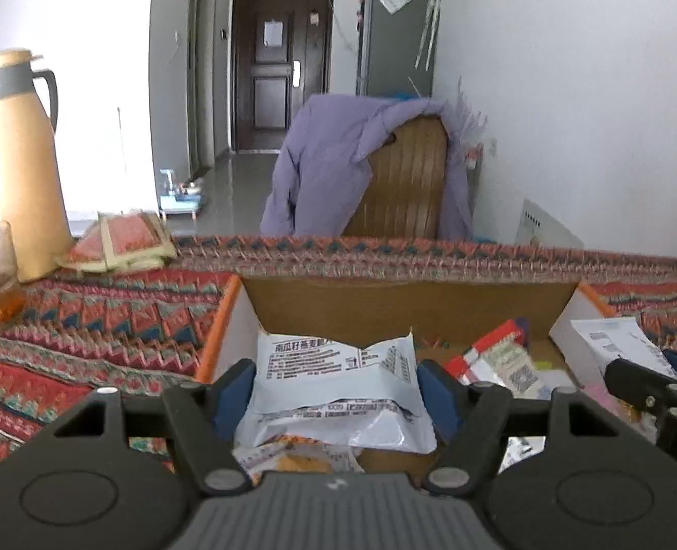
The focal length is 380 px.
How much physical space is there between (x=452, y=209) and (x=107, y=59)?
238.4cm

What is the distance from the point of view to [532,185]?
1337 millimetres

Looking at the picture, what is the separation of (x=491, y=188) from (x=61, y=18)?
298.8 cm

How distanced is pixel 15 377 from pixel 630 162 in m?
1.277

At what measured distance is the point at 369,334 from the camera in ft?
1.103

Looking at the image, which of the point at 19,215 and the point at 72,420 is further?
the point at 19,215

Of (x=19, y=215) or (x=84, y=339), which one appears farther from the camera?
(x=19, y=215)

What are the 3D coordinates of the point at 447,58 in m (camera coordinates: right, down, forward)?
(0.733, -1.449, 2.203)

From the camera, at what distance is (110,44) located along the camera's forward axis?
1.854 m

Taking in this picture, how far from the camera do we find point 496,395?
3.76 inches

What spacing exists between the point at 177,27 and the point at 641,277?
3.160 metres

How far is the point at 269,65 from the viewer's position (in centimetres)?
391.8

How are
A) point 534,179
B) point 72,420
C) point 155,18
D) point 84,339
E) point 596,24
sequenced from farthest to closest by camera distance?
point 155,18
point 534,179
point 596,24
point 84,339
point 72,420

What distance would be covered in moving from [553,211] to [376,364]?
1.314 meters

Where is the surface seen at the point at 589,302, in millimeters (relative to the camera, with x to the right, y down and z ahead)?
(235, 26, 303)

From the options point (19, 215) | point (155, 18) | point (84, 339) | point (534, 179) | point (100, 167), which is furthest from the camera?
point (100, 167)

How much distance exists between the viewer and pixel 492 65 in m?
1.577

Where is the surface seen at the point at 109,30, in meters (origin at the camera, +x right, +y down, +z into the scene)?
(-1.507, -1.606, 1.804)

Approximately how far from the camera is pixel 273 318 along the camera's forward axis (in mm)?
323

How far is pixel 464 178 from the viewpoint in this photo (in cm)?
104.4

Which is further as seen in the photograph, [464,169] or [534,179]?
[534,179]

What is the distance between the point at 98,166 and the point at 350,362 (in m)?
2.817

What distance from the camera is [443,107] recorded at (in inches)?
37.54
